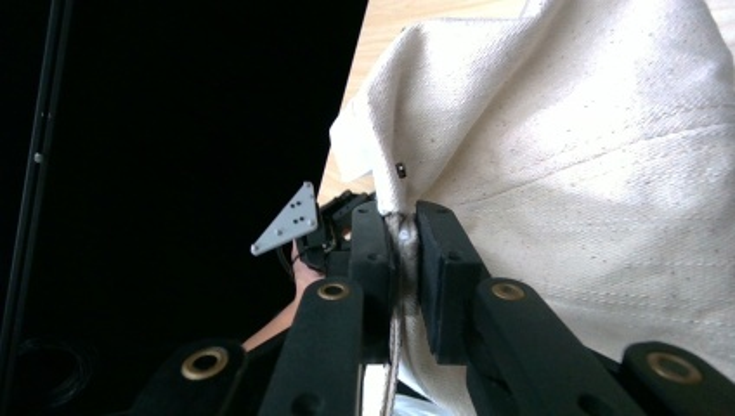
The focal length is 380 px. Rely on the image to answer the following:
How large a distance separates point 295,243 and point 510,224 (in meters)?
0.275

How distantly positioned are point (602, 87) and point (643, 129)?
2.4 centimetres

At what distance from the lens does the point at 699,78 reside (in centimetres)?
13.7

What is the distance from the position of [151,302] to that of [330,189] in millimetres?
898

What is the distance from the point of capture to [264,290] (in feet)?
4.657

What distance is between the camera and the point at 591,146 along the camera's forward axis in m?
0.162

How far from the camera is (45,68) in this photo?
870 mm

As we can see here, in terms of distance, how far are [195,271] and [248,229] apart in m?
0.217

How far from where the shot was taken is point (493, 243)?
17.5 centimetres

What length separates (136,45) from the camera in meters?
0.962

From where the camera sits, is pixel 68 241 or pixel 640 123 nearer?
pixel 640 123

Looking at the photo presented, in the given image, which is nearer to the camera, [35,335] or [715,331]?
[715,331]

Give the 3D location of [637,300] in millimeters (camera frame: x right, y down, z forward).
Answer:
(109, 38, 151)

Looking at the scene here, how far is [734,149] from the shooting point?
0.425 ft

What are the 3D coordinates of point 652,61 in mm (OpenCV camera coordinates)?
(112, -57, 146)

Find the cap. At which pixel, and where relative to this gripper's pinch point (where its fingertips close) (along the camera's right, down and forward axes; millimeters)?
(597, 146), offset (90, -33, 49)

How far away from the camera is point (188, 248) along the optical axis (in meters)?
1.201

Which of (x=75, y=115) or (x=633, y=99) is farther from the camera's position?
(x=75, y=115)
